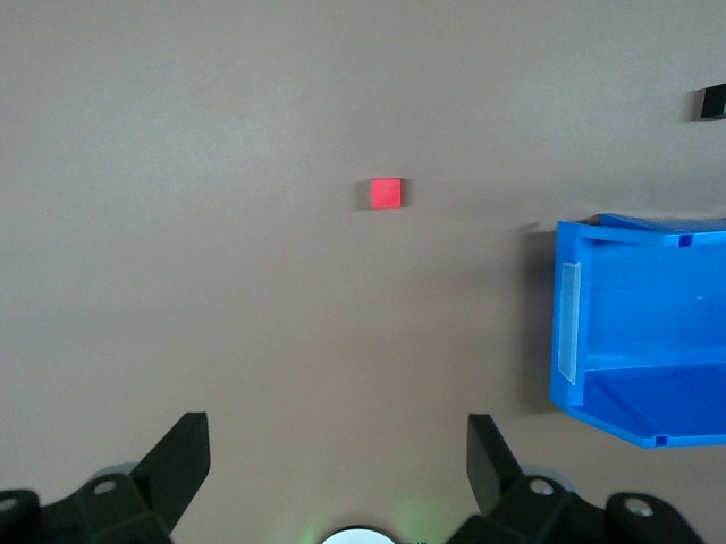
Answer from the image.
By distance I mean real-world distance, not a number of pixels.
How much distance lies between pixel (294, 75) and pixel (167, 30), point to point? A rough figure will do.
~161 mm
How much distance lies between pixel (378, 485) and pixel (604, 53), point to point? A rough figure will do.
~657 mm
How much distance lies between pixel (506, 338) and pixel (296, 475), point to point? A rough figure will do.
~374 mm
Find the distance between pixel (167, 30) and the camera. A rough figure will do.
~525 mm
Which is closest to the camera between pixel (171, 502) and pixel (296, 475)?
pixel (171, 502)
